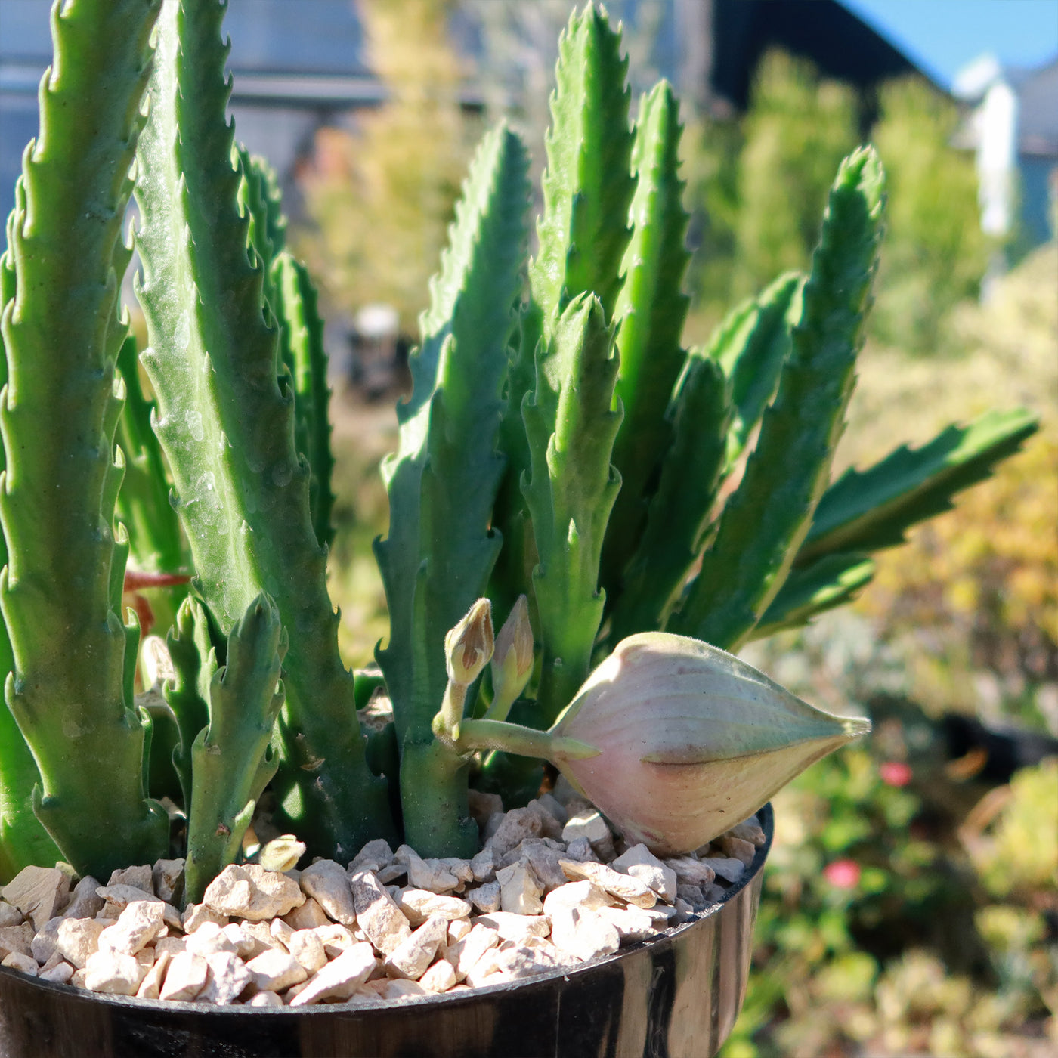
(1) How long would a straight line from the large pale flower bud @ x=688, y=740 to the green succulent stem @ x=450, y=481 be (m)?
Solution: 0.101 metres
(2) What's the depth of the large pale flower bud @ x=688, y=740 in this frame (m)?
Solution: 0.343 metres
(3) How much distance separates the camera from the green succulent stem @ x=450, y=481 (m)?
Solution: 0.404 metres
